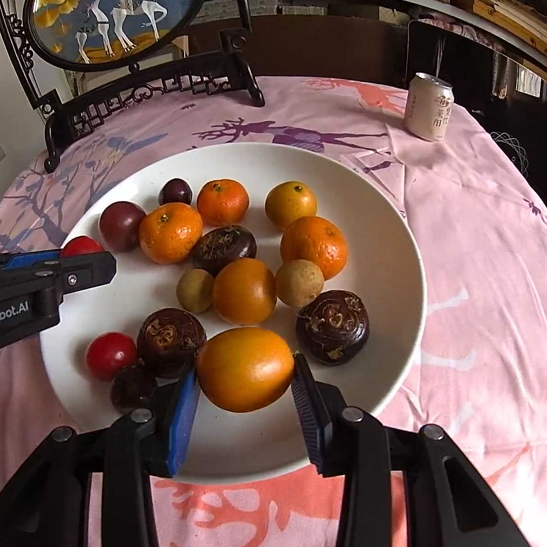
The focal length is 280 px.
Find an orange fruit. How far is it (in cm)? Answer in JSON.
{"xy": [245, 367], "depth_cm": 10.1}
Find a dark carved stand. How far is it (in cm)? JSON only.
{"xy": [223, 70], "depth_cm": 36.2}
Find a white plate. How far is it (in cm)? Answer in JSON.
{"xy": [260, 444], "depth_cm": 11.9}
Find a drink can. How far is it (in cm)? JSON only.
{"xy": [429, 105], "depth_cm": 23.8}
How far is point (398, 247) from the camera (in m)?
0.16
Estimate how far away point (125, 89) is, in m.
0.35
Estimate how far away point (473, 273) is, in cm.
16.6
